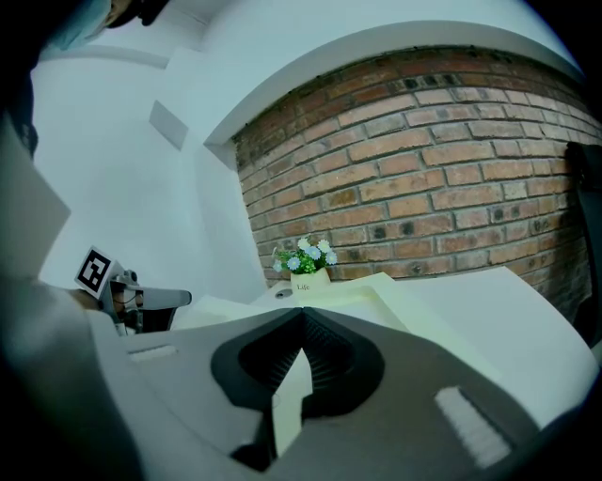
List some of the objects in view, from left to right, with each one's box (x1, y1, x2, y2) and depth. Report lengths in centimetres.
- flower pot with flowers: [274, 238, 338, 294]; 37.8 cm
- pale yellow tray: [295, 273, 501, 381]; 23.9 cm

